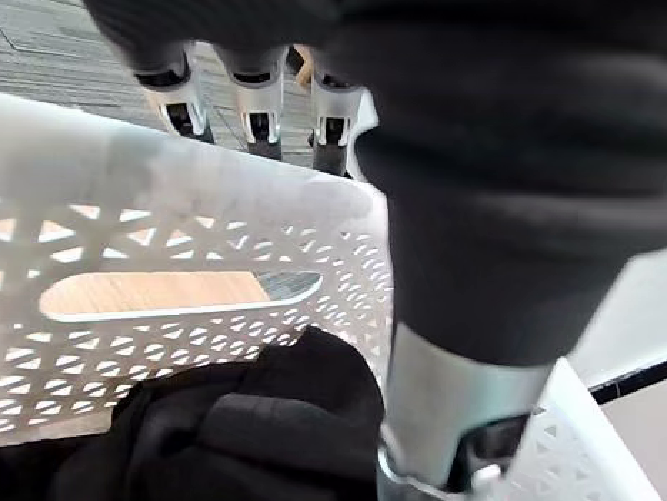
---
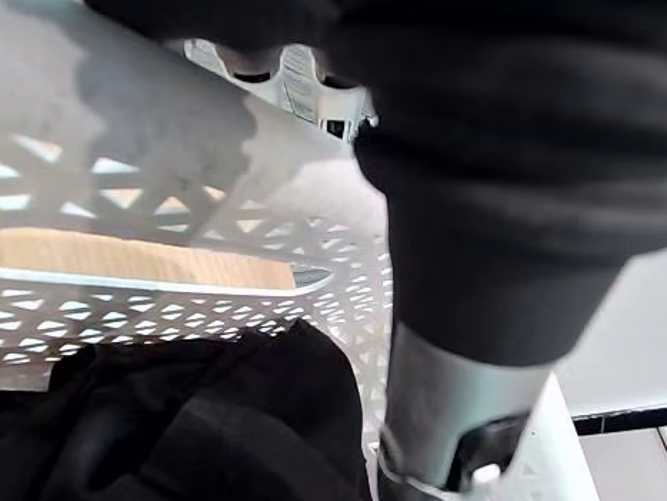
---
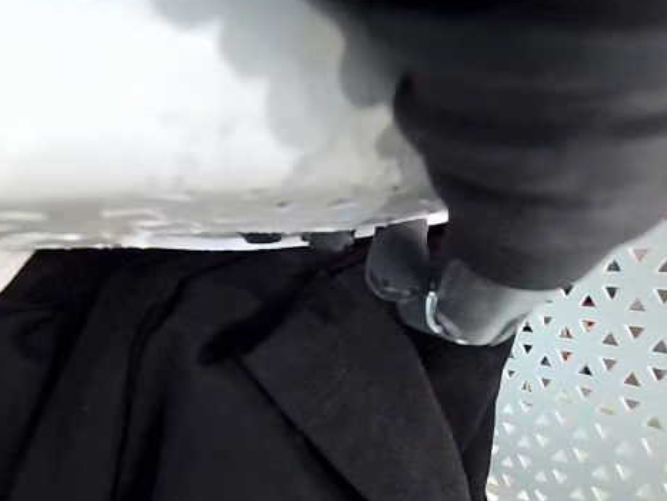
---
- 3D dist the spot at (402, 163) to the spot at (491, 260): 1 inch
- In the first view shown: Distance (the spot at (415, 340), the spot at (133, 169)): 2 inches
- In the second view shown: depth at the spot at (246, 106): 3 inches
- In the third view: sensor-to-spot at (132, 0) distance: 2 inches
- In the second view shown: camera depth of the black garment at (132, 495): 3 inches
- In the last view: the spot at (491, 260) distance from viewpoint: 3 inches
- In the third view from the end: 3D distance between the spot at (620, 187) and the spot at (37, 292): 4 inches
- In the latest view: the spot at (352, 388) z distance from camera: 5 inches
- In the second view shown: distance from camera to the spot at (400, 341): 3 inches
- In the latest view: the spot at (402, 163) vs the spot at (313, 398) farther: The spot at (313, 398)
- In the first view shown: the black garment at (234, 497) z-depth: 4 inches
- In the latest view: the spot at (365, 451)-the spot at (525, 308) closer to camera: The spot at (525, 308)
